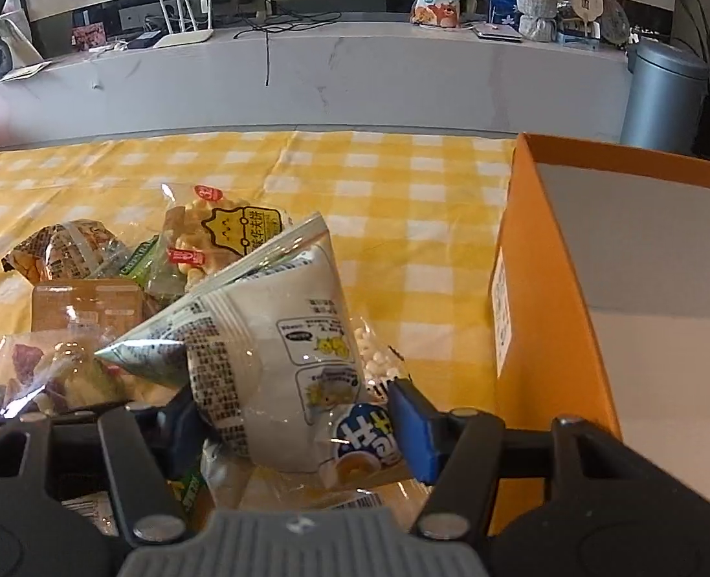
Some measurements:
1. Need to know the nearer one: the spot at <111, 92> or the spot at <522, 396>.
The spot at <522, 396>
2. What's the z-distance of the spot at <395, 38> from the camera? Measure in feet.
4.2 feet
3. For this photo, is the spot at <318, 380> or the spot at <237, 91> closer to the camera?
The spot at <318, 380>
